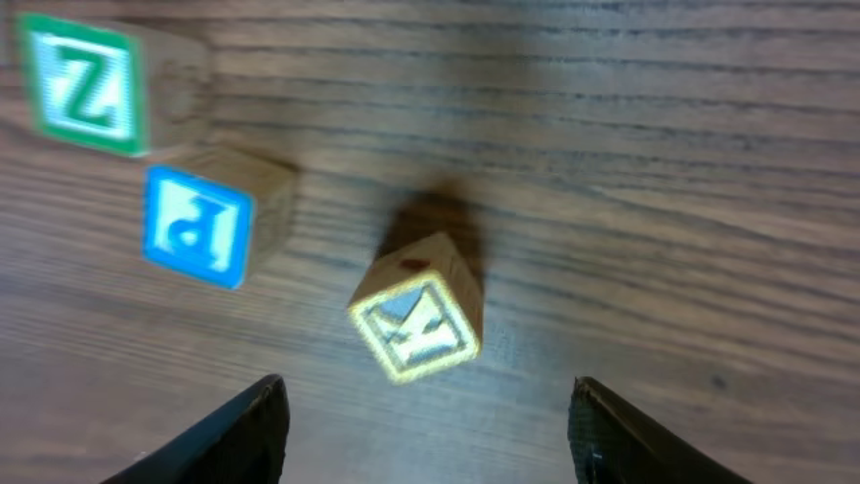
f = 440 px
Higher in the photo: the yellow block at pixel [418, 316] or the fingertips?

the yellow block at pixel [418, 316]

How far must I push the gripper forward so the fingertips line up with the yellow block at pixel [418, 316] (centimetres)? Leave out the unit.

2.8

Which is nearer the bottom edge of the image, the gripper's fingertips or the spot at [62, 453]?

the spot at [62, 453]

